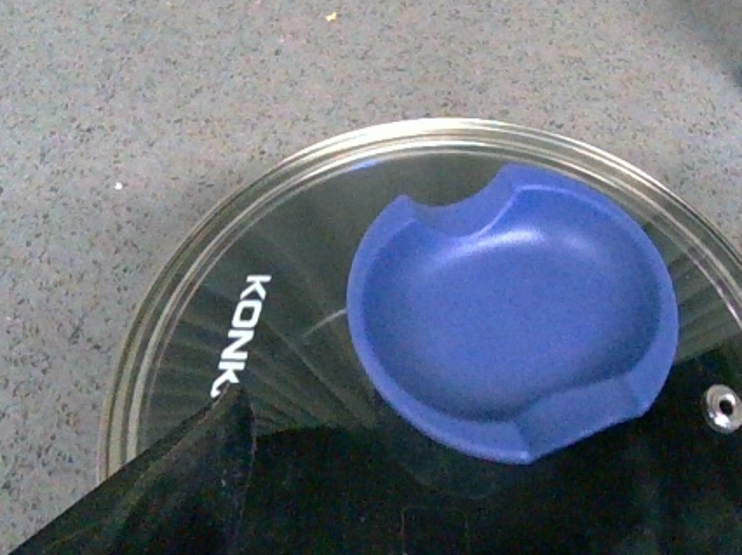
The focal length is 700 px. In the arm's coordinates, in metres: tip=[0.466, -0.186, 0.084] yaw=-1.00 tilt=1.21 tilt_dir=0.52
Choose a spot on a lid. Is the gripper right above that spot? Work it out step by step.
Lid: pixel (662, 545)
Going straight down, the gripper lands at: (504, 451)
Gap right in the picture ≈ 0.044 m
Gap up in the picture ≈ 0.000 m
Picture right, in the arm's axes = (cos(yaw), sin(yaw)) = (cos(-1.00), sin(-1.00)) = (0.540, -0.841)
Picture up, in the arm's axes = (-sin(yaw), cos(yaw)) = (0.841, 0.540)
Move = gap right × picture right + gap up × picture up = 0.044 × (0.540, -0.841) + 0.000 × (0.841, 0.540) = (0.024, -0.037) m
New position = tip + move = (0.466, -0.186) + (0.024, -0.037) = (0.490, -0.223) m
Length of the move = √(0.024² + (-0.037)²) = 0.044 m
Lined up (within 0.02 m)? 0.044 ≥ 0.02, so no
